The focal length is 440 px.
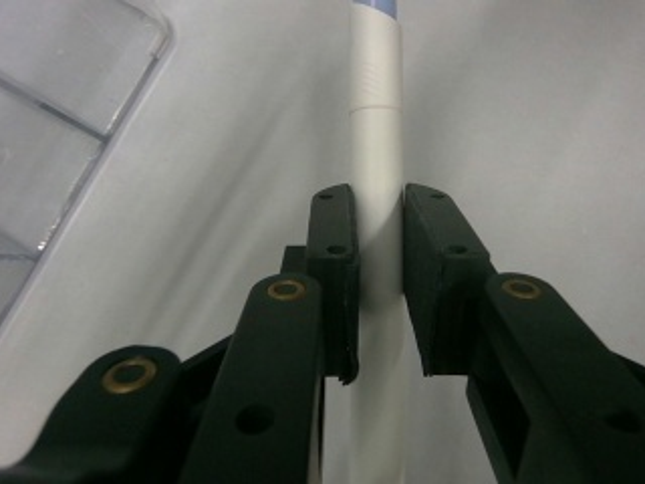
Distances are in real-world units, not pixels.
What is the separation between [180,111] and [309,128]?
4.1 centimetres

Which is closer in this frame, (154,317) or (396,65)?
(396,65)

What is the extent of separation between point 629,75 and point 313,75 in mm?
98

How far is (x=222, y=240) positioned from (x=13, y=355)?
0.07 m

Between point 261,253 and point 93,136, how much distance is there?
64 millimetres

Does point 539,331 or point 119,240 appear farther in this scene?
point 119,240

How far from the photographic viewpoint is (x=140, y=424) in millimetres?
52

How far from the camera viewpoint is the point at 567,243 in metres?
0.13

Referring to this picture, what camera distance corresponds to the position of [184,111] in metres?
0.14

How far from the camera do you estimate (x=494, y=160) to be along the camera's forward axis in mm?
131

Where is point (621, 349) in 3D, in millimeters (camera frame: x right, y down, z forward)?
(90, 33, 126)

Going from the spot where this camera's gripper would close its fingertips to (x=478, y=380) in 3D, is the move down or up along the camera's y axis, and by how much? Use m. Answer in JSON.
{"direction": "down", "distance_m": 0.024}

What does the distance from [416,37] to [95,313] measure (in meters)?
0.13

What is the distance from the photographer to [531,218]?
0.13 meters

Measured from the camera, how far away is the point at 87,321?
137 mm

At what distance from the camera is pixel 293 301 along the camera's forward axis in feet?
0.23

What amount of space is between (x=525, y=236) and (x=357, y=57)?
7.5cm

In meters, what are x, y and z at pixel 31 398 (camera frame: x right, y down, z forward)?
(-0.088, 0.048, 0.137)

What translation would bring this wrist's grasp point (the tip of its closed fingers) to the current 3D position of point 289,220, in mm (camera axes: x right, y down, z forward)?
(-26, -8, 24)

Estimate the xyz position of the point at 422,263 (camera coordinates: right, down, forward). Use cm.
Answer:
(2.0, 0.4, 8.4)

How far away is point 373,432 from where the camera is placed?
92 millimetres

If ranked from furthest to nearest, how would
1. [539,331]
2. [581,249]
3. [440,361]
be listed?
1. [581,249]
2. [440,361]
3. [539,331]

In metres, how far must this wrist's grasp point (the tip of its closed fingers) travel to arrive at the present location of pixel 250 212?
0.05

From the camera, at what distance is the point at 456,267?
0.08 metres

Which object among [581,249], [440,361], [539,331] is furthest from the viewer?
[581,249]

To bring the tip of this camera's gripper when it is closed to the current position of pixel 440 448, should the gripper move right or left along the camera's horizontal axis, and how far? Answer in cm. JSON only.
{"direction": "right", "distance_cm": 1.9}
